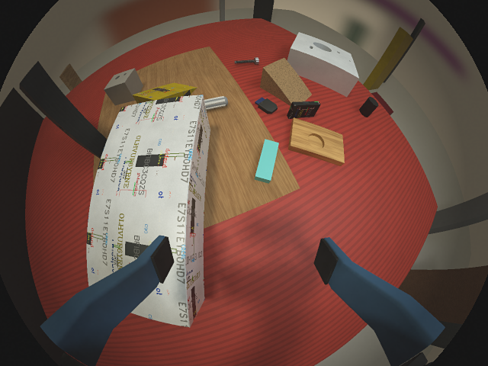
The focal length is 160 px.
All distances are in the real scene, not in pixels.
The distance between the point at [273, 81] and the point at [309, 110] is 8.4 cm.
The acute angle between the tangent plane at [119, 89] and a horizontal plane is 90 degrees.
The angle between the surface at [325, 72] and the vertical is 0 degrees.
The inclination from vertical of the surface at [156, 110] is 90 degrees.
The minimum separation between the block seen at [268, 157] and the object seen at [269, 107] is 6.3 cm.
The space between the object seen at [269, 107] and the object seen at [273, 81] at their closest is 2.5 cm.
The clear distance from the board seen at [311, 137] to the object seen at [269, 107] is 3.4 cm.
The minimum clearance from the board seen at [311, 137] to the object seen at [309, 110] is 0.6 cm.
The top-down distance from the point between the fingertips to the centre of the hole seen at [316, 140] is 19.0 cm.
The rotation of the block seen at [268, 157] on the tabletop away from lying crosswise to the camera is 75 degrees.
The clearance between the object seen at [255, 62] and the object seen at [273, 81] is 5.8 cm.
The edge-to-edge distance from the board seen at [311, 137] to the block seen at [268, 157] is 1.7 cm.
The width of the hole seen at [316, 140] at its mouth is 3.0 cm.
